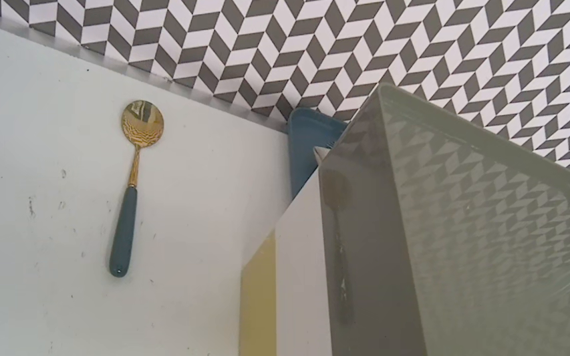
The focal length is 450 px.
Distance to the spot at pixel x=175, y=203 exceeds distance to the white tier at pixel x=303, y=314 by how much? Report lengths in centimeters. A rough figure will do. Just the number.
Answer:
15
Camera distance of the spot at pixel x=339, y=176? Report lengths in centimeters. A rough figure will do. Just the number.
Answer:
30
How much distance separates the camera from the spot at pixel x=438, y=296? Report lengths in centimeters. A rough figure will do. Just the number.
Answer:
22
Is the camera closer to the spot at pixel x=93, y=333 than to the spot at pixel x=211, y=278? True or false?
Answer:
true
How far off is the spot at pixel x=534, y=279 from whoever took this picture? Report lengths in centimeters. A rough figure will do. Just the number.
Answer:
26
